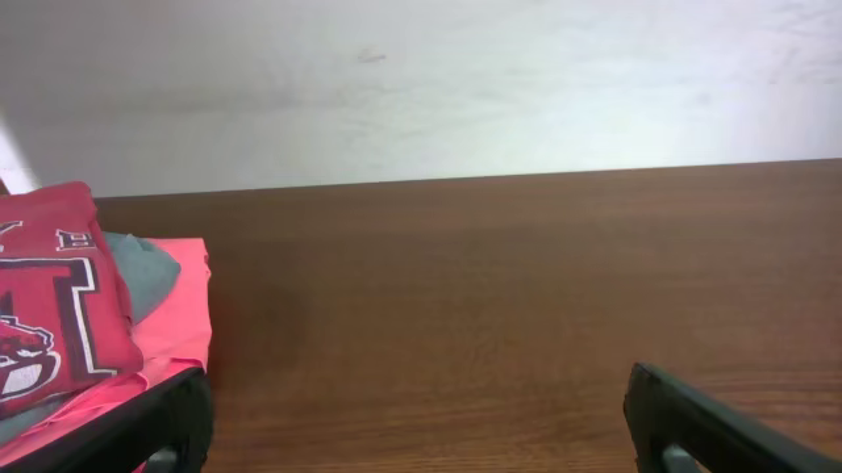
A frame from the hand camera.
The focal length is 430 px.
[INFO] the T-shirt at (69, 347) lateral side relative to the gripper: Left
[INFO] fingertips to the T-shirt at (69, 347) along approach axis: 8.6 cm
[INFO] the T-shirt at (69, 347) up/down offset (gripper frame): Down by 6.3 cm
